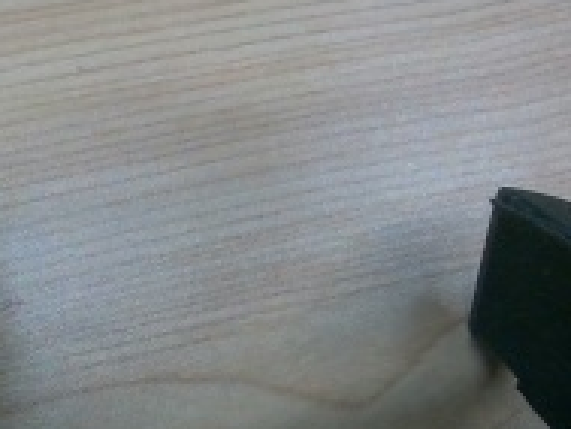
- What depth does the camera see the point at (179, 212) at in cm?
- 10.8 centimetres
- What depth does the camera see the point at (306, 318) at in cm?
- 10.6 centimetres
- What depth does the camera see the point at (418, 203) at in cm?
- 11.8 centimetres
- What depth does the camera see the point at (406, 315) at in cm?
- 10.9 centimetres
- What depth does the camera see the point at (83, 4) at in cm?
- 12.2 centimetres
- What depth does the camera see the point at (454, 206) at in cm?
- 11.9 centimetres
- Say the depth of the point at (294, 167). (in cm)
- 11.6 centimetres
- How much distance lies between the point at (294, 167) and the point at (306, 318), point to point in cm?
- 2.7 centimetres
